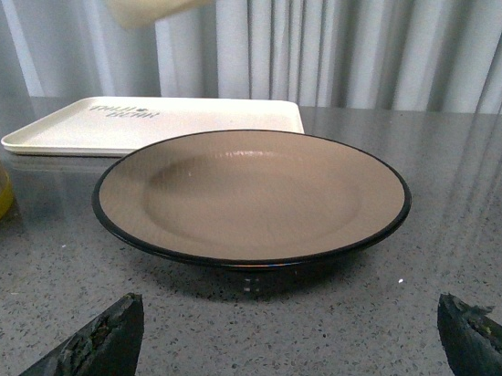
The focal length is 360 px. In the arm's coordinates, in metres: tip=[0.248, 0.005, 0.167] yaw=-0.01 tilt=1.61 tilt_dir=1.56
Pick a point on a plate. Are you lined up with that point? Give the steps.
Plate: at (253, 197)
Where the gripper would land if lowered straight down: below the image
Offset right in the image ≈ -0.010 m
Offset up in the image ≈ 0.201 m
Image right, in the arm's axes = (cos(yaw), sin(yaw)) = (cos(-0.01), sin(-0.01)) = (1.000, -0.010)
Image up, in the arm's axes = (-sin(yaw), cos(yaw)) = (0.010, 1.000)
Move = offset right × image right + offset up × image up = -0.010 × (1.000, -0.010) + 0.201 × (0.010, 1.000) = (-0.008, 0.201) m
Goal = tip + move = (0.248, 0.005) + (-0.008, 0.201) = (0.240, 0.206) m
Length of the move = √((-0.008)² + 0.201²) = 0.201 m
Lined up (within 0.02 m)? 0.201 ≥ 0.02, so no
